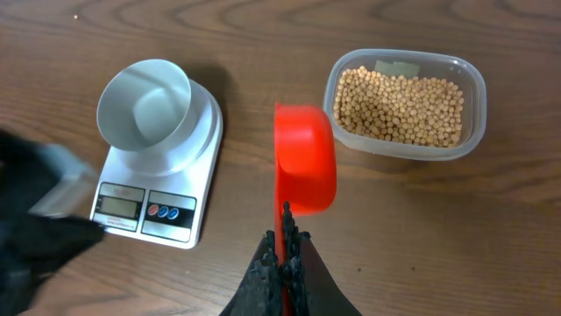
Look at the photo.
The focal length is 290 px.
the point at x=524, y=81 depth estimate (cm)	36.1
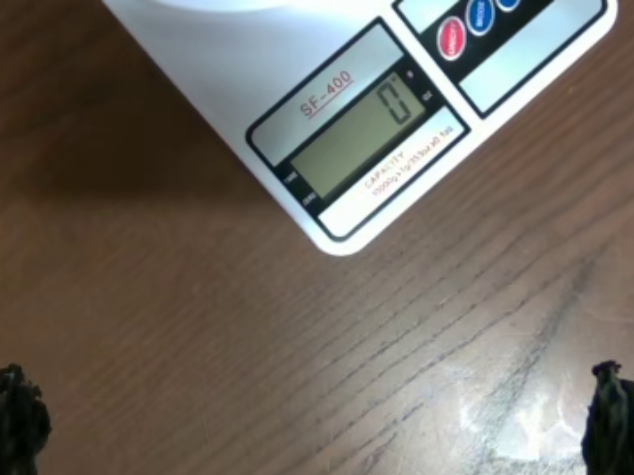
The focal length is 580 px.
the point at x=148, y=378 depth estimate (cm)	23.7
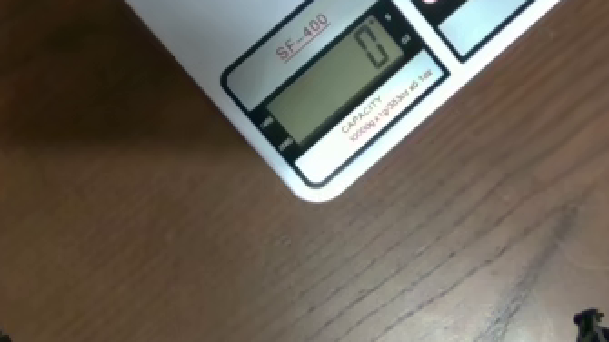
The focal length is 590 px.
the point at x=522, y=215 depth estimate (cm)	23.9
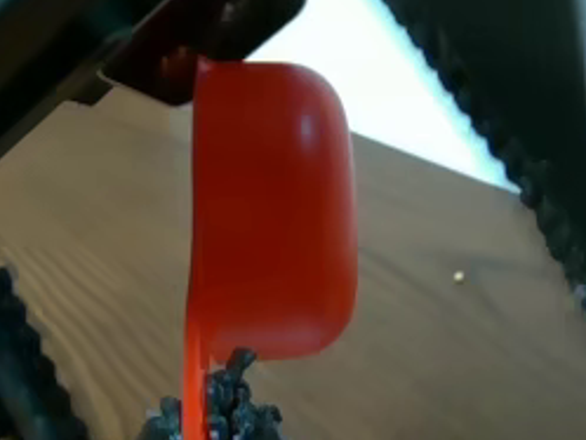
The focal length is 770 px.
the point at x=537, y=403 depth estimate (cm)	40.2
